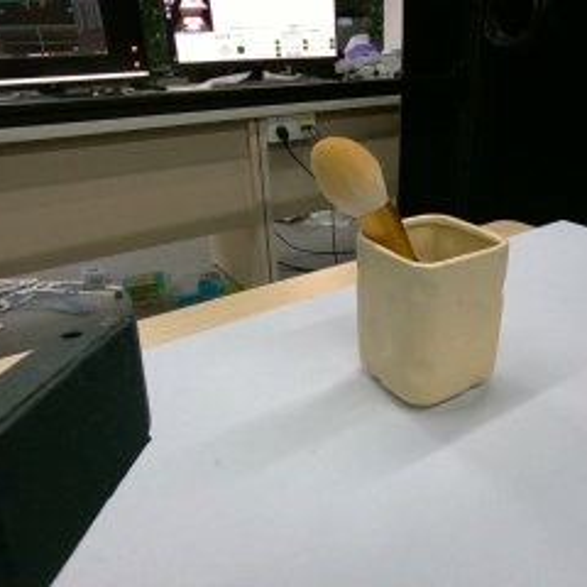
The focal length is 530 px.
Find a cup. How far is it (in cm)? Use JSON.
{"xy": [429, 299], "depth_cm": 31.9}
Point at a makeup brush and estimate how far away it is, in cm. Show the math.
Location: (346, 165)
Edge pixels: (317, 144), (404, 230)
Size in the image = √((404 − 317)² + (230 − 144)²) = 122 px
Physical size ≈ 7.9 cm
Depth = focal length × physical size / size in the image = 530 × 7.9 / 122 = 34.3 cm
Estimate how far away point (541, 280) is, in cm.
56.1
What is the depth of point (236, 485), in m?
0.303
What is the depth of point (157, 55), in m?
1.739
